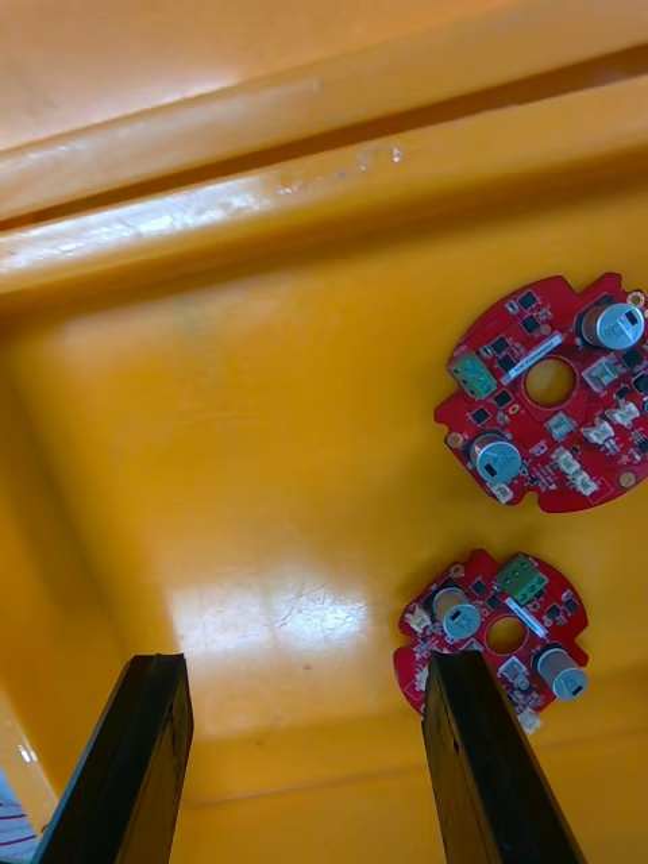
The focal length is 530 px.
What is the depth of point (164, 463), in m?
0.222
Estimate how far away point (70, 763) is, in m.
0.205
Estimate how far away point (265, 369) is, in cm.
21.0
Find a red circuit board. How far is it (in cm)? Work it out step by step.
Location: (543, 319)
Endpoints: (541, 281), (541, 506)
Size in the image = 506 − 281 = 225 px
Real size ≈ 8.9 cm
Depth = focal length × real size / size in the image = 530 × 8.9 / 225 = 21.0 cm
